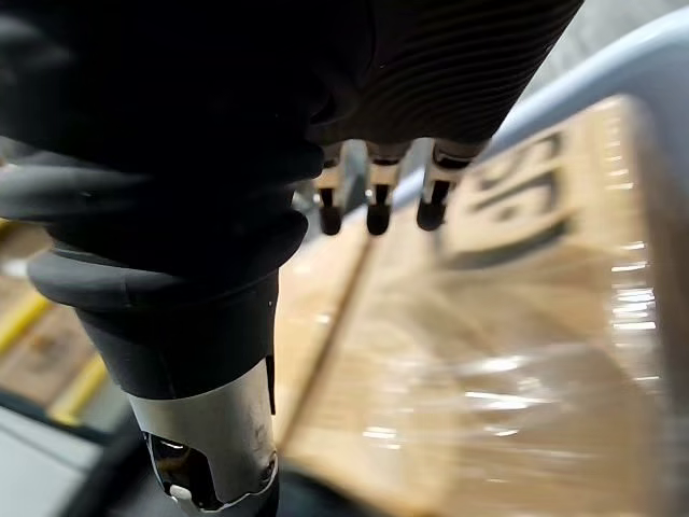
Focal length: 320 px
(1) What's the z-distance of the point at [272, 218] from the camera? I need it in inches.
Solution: 2.7
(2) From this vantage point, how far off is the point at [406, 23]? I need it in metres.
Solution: 0.062
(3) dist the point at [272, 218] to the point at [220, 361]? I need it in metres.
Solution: 0.033
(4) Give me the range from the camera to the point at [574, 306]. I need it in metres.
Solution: 0.135
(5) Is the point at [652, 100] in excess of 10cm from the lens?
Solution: yes
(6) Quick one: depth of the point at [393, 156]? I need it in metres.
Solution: 0.122
